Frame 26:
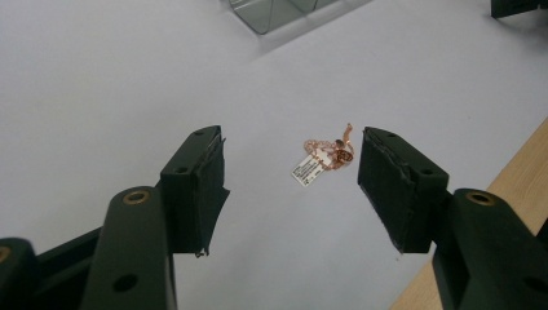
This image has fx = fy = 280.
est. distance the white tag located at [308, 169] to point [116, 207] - 15 cm.
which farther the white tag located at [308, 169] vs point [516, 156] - Point [516, 156].
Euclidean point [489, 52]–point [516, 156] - 13 cm.
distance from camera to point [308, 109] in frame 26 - 23 cm.
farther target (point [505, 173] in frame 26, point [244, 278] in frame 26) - Point [505, 173] in frame 26.
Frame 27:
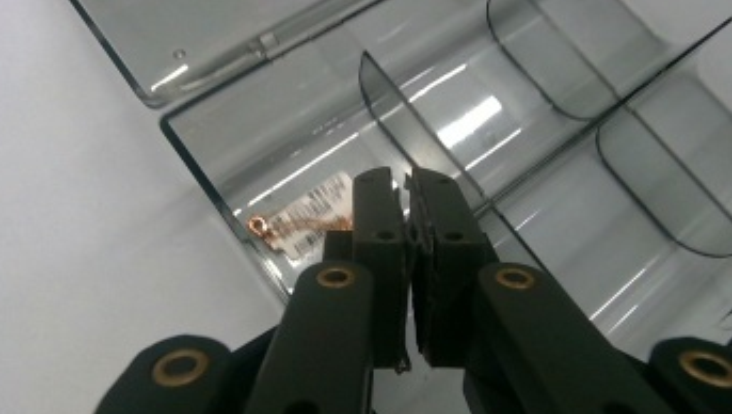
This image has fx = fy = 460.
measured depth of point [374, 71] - 15 cm.
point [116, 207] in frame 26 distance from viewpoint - 7 cm.
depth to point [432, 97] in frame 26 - 26 cm.
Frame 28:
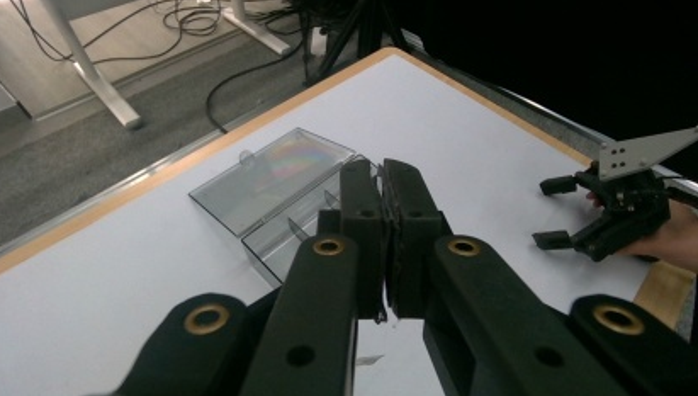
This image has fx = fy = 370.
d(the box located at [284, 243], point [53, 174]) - 128 cm.
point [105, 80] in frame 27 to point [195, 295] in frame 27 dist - 8 cm.
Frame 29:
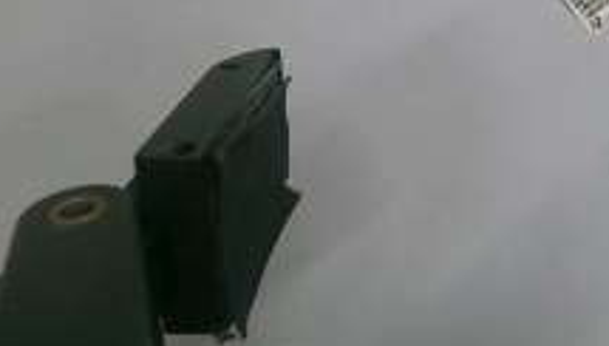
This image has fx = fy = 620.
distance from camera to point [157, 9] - 14 cm.
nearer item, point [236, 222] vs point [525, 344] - Point [236, 222].
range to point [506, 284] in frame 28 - 7 cm.
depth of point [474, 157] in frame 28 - 54 cm.
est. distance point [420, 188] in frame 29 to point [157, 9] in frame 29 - 7 cm.
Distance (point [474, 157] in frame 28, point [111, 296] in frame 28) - 49 cm.
